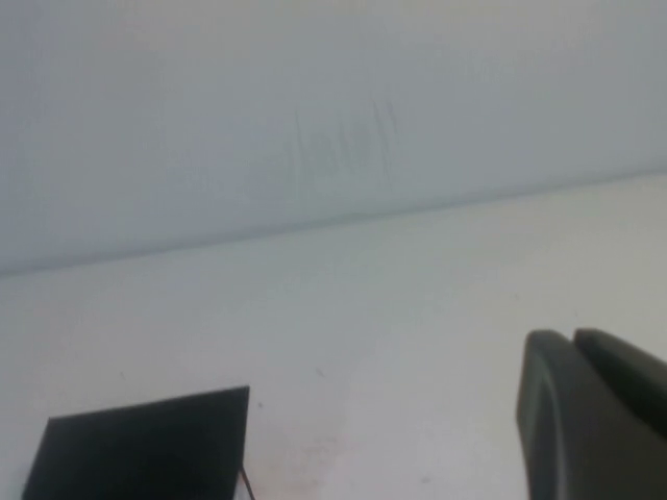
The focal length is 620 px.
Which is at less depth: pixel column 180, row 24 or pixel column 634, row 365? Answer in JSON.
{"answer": "pixel column 634, row 365"}
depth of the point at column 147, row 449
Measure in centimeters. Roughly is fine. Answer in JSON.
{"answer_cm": 46}
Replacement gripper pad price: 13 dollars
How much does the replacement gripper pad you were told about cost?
13 dollars
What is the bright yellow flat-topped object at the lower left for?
It's black, not yellow; its purpose isn't clear.
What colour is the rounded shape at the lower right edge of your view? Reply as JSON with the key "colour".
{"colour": "dark grey"}
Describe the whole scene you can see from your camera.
A mostly bare, pale surface with a few small marks meets a plain bluish-grey area across the top. A dark, flat, angular object sits at the lower left, and a dark rounded shape comes into view at the lower right. The picture is a little blurry.
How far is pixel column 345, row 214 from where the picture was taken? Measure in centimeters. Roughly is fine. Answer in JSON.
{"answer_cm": 80}
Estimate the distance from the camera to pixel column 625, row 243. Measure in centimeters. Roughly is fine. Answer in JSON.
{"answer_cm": 65}
